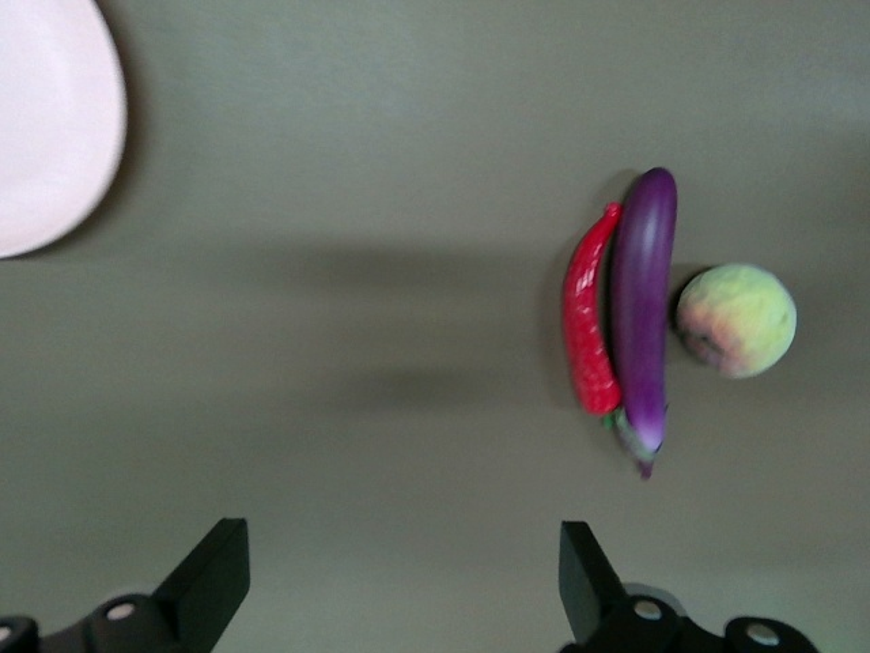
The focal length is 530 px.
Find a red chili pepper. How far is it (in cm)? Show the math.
Pixel: (596, 388)
Edge pixels: (591, 412), (592, 226)
Span in the image = √((592 - 591)² + (412 - 226)²) = 186 px
Actual span ≈ 14.2 cm
Distance from the camera = focal length × actual span / span in the image = 530 × 14.2 / 186 = 40.5 cm
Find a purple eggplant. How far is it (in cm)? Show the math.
Pixel: (645, 231)
Edge pixels: (611, 321), (666, 323)
Span in the image = √((666 - 611)² + (323 - 321)²) = 55 px
Actual span ≈ 3.8 cm
Distance from the camera = focal length × actual span / span in the image = 530 × 3.8 / 55 = 36.6 cm
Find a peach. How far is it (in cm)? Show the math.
Pixel: (736, 309)
Edge pixels: (696, 277), (778, 359)
Span in the image = √((778 - 696)² + (359 - 277)²) = 116 px
Actual span ≈ 7.8 cm
Distance from the camera = focal length × actual span / span in the image = 530 × 7.8 / 116 = 35.6 cm
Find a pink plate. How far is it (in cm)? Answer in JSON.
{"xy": [61, 80], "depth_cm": 29.6}
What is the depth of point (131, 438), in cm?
37.8
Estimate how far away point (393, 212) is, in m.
0.358
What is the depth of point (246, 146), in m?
0.330
